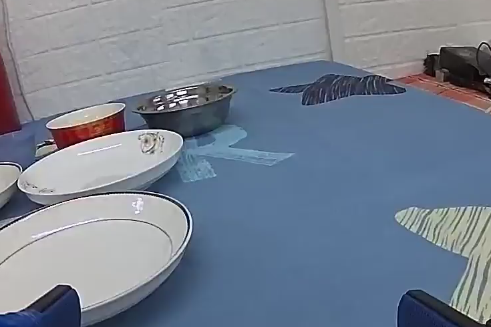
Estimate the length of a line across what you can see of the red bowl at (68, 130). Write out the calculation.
True size ≈ 9.7 cm
Edges: (50, 134), (124, 113)
Apparent size = √((124 - 50)² + (134 - 113)²) = 77 px
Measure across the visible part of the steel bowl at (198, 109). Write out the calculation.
True size ≈ 11.3 cm
Edges: (143, 118), (230, 105)
Apparent size = √((230 - 143)² + (118 - 105)²) = 88 px
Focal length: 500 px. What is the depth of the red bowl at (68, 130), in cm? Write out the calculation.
Depth = focal length × true size / apparent size = 500 × 9.7 / 77 = 63.0 cm
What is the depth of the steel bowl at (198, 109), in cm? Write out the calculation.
Depth = focal length × true size / apparent size = 500 × 11.3 / 88 = 64.2 cm
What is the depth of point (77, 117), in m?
0.66
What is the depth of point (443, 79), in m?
1.03
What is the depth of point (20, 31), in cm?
93.5
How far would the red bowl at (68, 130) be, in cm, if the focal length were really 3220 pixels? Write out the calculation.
Depth = focal length × true size / apparent size = 3220 × 9.7 / 77 = 405.6 cm
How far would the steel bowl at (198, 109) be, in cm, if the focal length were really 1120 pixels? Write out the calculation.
Depth = focal length × true size / apparent size = 1120 × 11.3 / 88 = 143.8 cm
